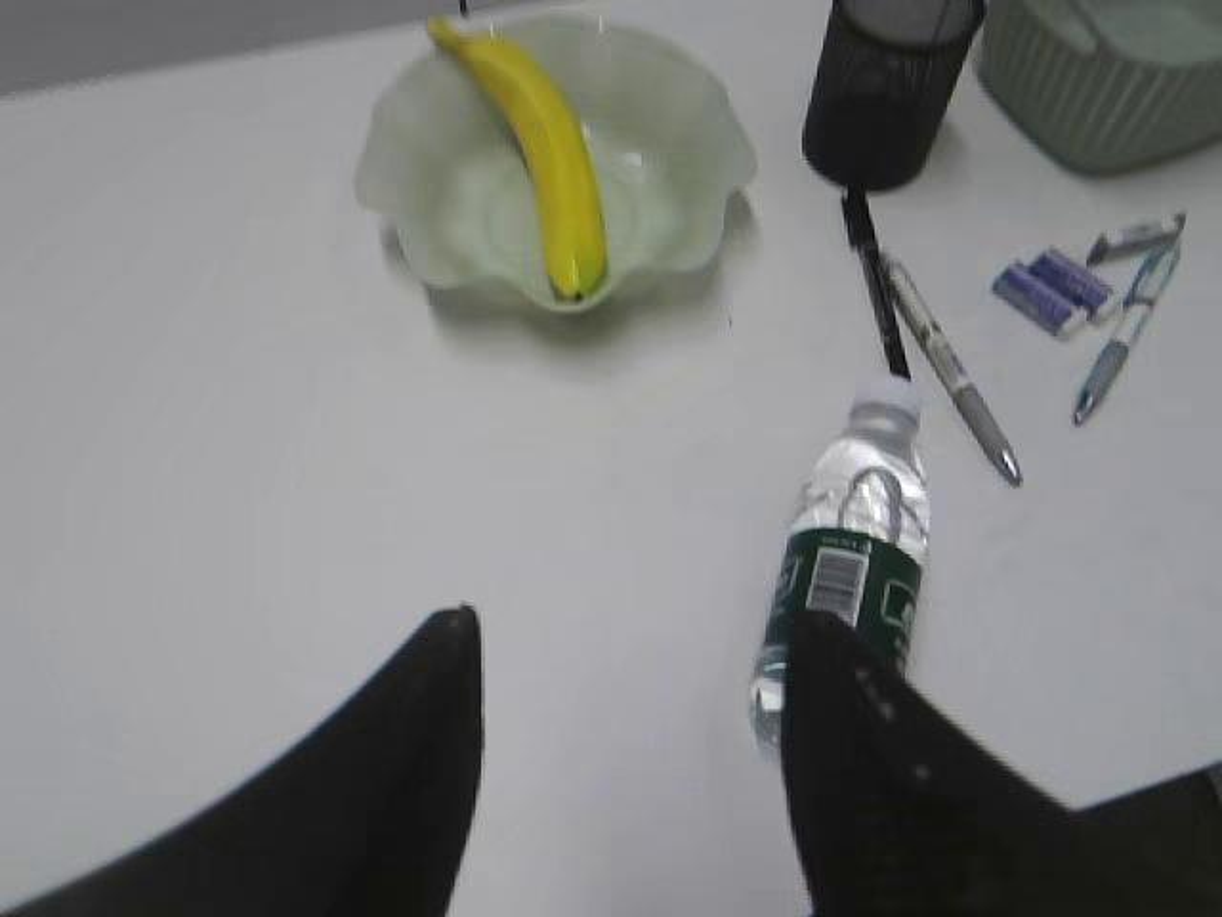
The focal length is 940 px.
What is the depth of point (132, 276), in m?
0.537
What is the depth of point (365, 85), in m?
0.619
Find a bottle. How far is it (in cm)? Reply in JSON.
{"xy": [860, 535], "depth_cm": 39.7}
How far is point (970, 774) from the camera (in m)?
0.080
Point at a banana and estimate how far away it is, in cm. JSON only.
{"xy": [541, 115], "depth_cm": 54.0}
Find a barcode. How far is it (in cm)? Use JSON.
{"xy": [837, 577], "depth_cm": 38.7}
